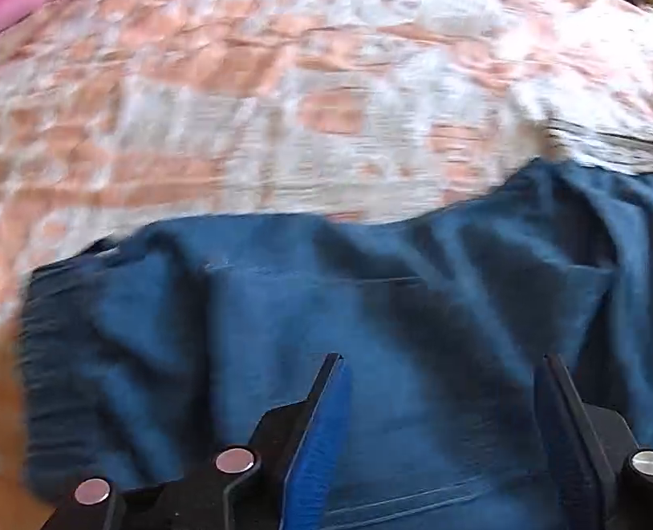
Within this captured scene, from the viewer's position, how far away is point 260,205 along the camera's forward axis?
27.6cm

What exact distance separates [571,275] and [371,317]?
95mm

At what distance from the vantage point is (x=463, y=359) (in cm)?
20.8

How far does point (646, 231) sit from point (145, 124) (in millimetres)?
328

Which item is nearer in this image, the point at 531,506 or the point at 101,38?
the point at 531,506

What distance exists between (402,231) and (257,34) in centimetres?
25.4

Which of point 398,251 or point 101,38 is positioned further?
point 101,38

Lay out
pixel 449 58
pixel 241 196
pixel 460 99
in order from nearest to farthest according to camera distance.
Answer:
pixel 241 196 < pixel 460 99 < pixel 449 58

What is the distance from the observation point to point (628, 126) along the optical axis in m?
0.399

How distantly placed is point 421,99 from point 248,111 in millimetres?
133

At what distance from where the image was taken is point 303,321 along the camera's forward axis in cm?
20.2

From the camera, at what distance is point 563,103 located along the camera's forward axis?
39.8 centimetres

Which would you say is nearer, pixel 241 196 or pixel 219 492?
pixel 219 492

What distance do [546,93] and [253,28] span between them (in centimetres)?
27.3

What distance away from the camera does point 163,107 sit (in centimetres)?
32.0

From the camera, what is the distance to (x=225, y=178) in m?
0.287

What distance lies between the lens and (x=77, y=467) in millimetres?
163

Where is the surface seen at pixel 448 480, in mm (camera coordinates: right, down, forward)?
(45, 87, 181)

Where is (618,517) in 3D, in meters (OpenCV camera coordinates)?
(0.041, 0.039, 0.057)

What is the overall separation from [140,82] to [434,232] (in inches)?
9.63

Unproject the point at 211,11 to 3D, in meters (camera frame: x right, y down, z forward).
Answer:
(-0.117, -0.229, 0.410)

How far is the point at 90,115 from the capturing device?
0.308 metres

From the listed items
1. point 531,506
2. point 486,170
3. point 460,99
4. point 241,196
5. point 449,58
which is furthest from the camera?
point 449,58
